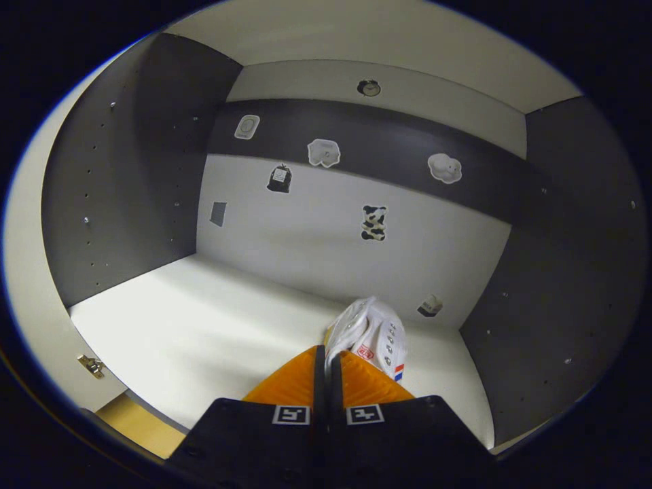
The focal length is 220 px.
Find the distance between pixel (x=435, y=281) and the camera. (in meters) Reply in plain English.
The range from the camera to pixel (x=435, y=281) is 0.27 meters.
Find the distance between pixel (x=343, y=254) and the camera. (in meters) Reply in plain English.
The range from the camera to pixel (x=343, y=254) is 0.29 meters.
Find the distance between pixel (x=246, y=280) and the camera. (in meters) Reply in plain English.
The range from the camera to pixel (x=246, y=280) is 0.31 meters.
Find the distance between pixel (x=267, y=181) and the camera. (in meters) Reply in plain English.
The range from the camera to pixel (x=267, y=181) is 0.28 meters.
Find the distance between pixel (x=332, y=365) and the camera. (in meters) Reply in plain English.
The range from the camera to pixel (x=332, y=365) is 0.11 meters.
